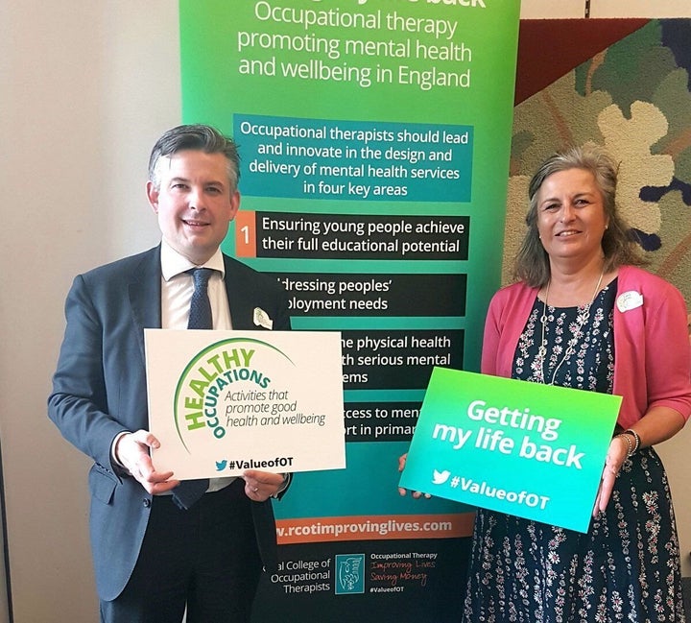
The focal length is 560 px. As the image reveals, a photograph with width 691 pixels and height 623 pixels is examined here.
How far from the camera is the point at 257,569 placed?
1.52m

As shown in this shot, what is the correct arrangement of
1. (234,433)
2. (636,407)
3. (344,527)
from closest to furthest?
(234,433) < (636,407) < (344,527)

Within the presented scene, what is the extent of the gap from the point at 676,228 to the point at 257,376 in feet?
5.89

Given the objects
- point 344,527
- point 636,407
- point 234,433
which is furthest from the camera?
point 344,527

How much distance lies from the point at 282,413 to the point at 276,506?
2.44 feet

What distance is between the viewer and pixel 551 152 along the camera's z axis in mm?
2143

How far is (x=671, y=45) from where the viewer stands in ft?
6.79

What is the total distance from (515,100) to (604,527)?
1516 millimetres

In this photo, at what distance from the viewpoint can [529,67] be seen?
208 centimetres

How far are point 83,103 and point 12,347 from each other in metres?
0.92

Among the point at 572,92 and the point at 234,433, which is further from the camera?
the point at 572,92

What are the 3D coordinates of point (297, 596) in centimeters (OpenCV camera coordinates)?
(-17, 101, 198)

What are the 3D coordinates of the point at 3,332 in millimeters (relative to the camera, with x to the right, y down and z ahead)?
(-1255, 77, 2047)

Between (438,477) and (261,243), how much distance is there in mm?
895

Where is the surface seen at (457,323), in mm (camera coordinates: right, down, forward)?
(383, 43, 1913)

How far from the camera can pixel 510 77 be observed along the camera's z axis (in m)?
1.80

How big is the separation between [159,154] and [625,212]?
175 cm

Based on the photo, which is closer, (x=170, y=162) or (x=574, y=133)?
(x=170, y=162)

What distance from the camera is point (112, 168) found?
6.68 ft

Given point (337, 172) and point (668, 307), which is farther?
point (337, 172)

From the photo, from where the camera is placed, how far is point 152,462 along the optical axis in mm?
1202

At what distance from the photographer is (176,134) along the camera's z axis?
4.33 ft

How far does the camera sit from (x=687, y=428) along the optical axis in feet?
7.82
